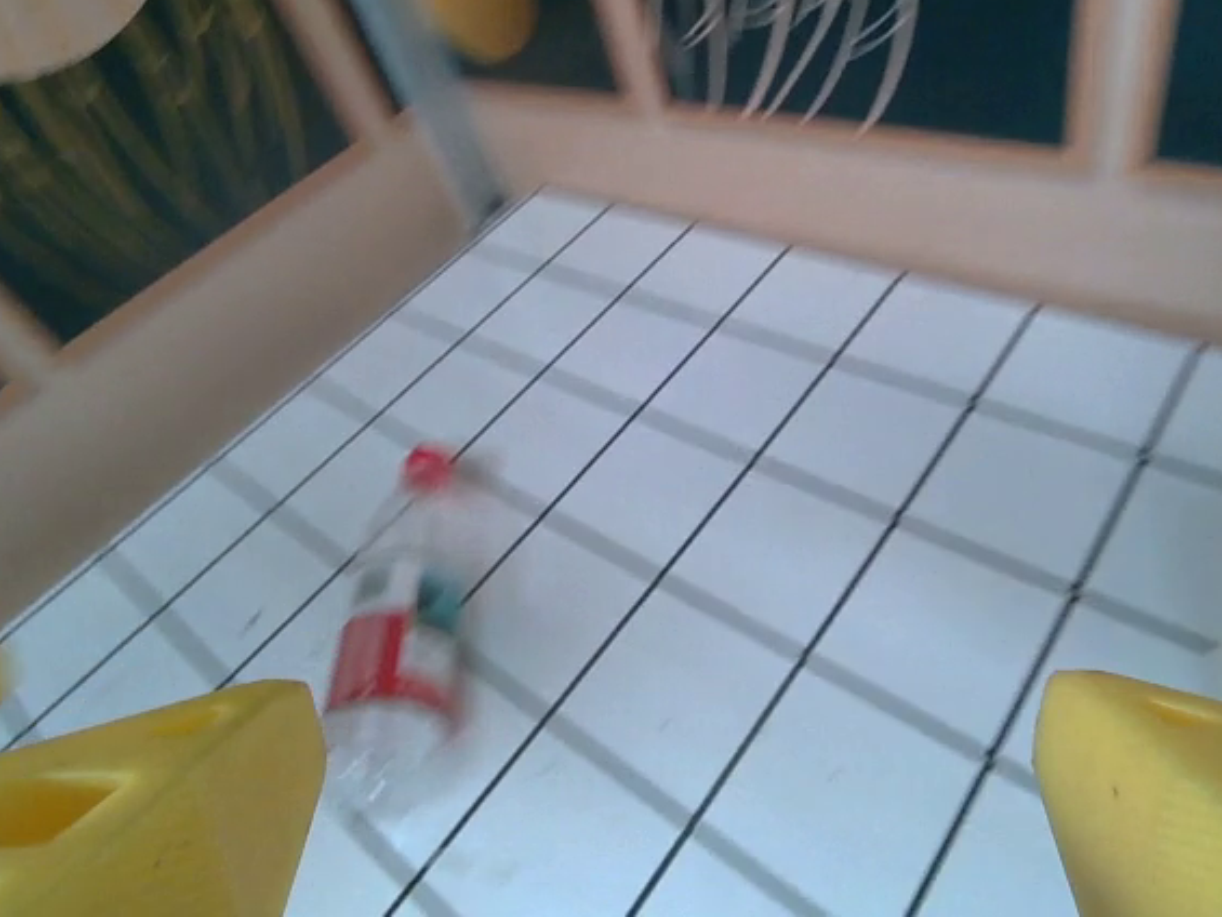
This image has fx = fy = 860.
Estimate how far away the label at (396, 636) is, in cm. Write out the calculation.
Physical span: about 6.0 cm
Edges: (342, 634), (456, 640)
Span in the image = sqrt((456 - 342)^2 + (640 - 634)^2) = 114 px
Distance = focal length * physical span / span in the image = 860 * 6.0 / 114 = 45.3 cm
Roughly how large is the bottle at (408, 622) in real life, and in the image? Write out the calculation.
Physical span: about 22.6 cm
Edges: (376, 808), (439, 450)
Span in the image = sqrt((439 - 376)^2 + (808 - 450)^2) = 364 px
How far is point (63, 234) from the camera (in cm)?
63.9
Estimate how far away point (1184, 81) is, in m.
0.437
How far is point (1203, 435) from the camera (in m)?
0.474
